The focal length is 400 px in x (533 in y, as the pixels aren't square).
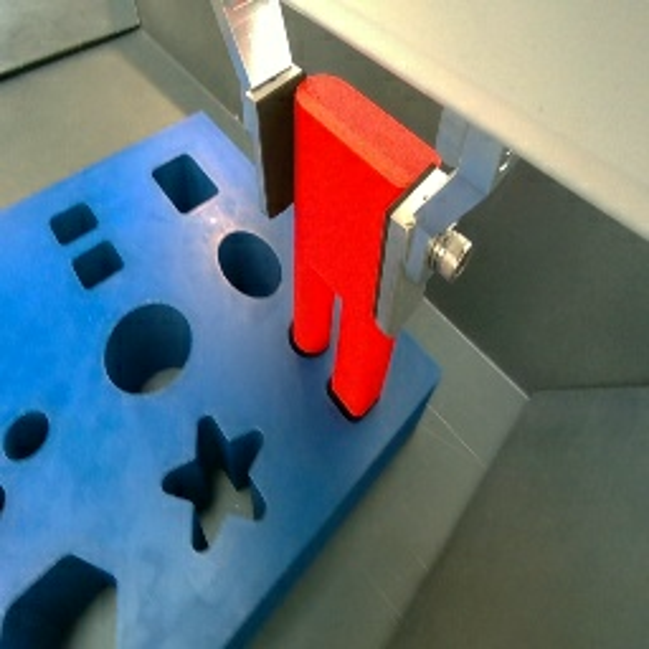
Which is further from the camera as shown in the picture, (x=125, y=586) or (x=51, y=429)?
(x=51, y=429)

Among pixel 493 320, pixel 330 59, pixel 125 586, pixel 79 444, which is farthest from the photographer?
pixel 330 59

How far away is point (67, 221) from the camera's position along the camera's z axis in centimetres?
24.5

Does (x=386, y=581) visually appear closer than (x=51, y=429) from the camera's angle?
No

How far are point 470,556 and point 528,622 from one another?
0.038m

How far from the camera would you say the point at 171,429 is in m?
0.182

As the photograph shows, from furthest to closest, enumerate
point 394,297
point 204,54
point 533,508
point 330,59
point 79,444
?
point 204,54 > point 330,59 > point 533,508 > point 79,444 > point 394,297

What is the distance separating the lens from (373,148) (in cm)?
11.1

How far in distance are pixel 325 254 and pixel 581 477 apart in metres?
0.157

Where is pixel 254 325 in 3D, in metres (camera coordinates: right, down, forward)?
(-0.033, 0.001, 0.213)

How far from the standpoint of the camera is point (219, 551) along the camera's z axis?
6.31 inches

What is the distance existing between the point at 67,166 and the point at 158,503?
27.1cm

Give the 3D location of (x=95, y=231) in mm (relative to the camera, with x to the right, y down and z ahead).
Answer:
(-132, -41, 234)

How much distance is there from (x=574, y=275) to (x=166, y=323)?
0.237m

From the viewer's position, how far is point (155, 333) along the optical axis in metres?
0.228

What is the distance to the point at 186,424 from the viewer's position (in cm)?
18.4

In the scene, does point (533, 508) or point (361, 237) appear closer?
point (361, 237)

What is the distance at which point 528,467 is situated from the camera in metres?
0.217

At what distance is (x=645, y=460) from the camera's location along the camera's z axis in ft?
0.603

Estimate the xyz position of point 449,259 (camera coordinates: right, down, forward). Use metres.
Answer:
(0.033, -0.012, 0.099)

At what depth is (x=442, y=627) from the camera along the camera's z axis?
17.9 cm

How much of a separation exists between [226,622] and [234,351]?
0.306 ft

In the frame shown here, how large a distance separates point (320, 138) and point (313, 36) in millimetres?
218
